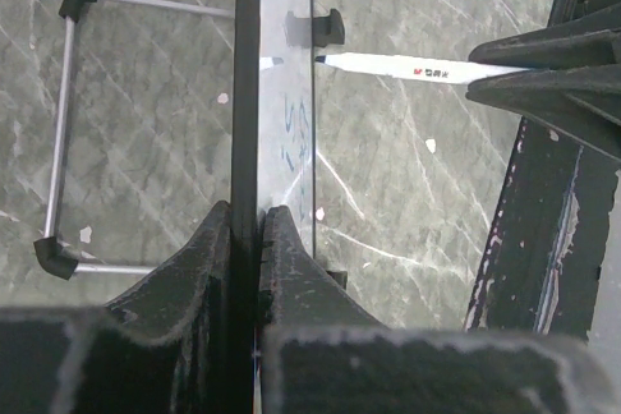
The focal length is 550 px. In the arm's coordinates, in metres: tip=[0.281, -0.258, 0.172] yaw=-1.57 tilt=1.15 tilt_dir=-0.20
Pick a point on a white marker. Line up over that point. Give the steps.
White marker: at (400, 70)
Spot straight below the gripper: (138, 243)
Error right in the image: about 0.082 m
Error up in the image: about 0.070 m
Image right, in the arm's axes = (cos(yaw), sin(yaw)) = (cos(-1.57), sin(-1.57)) = (0.001, -1.000)
Image up, in the arm's axes = (-sin(yaw), cos(yaw)) = (1.000, 0.001)
Move = error right * image right + error up * image up = 0.082 * (0.001, -1.000) + 0.070 * (1.000, 0.001) = (0.070, -0.082) m
Target = tip + move = (0.281, -0.258) + (0.070, -0.082) = (0.351, -0.340) m
Distance to move = sqrt(0.070^2 + (-0.082)^2) = 0.108 m
Lined up to begin with (within 0.02 m)? 0.108 >= 0.02, so no
